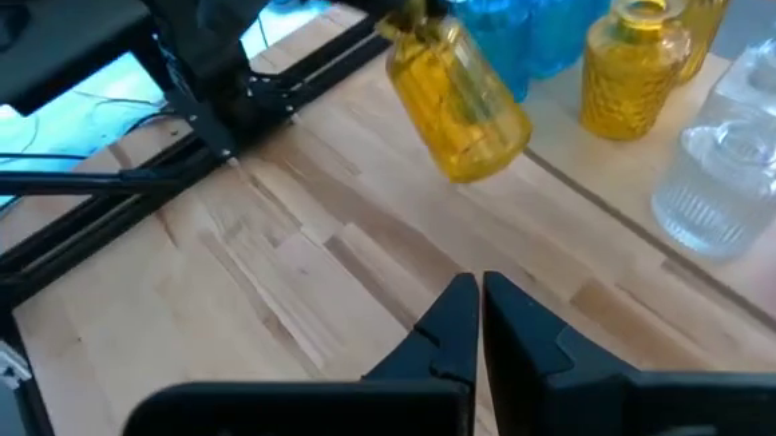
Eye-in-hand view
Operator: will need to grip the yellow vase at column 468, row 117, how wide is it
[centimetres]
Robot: I'd say 5.6 cm.
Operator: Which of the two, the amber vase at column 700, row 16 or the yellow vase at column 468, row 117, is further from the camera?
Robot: The amber vase.
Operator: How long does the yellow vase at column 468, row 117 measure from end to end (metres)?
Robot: Maybe 0.110 m.
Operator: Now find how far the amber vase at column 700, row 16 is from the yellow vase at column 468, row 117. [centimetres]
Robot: Somewhere around 20.9 cm.
